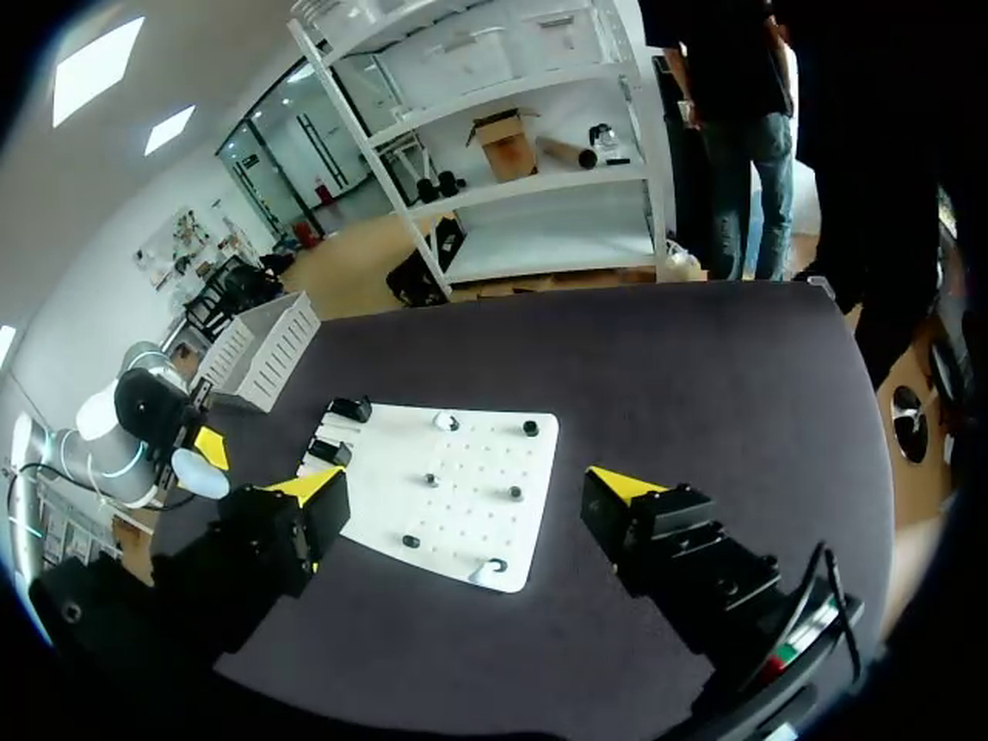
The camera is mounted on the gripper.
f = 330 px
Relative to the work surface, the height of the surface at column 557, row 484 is 0.0 centimetres.
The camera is 26.2 centimetres above the work surface.
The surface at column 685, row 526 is 17.7 centimetres above the work surface.
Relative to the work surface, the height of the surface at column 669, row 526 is 18.0 centimetres.
